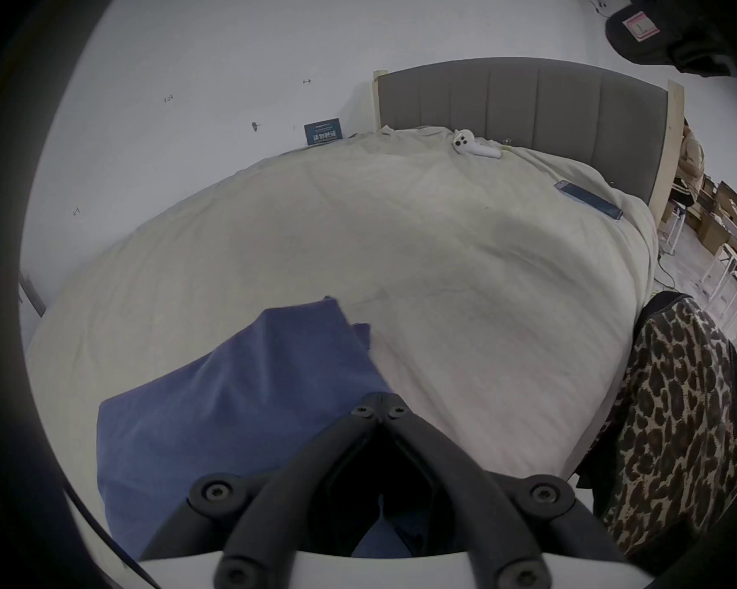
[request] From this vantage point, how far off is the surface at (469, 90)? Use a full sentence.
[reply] The surface at (469, 90) is at a depth of 0.491 m.
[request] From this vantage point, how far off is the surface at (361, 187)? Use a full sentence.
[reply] The surface at (361, 187) is at a depth of 0.384 m.
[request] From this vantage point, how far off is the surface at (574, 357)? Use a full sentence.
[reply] The surface at (574, 357) is at a depth of 0.136 m.
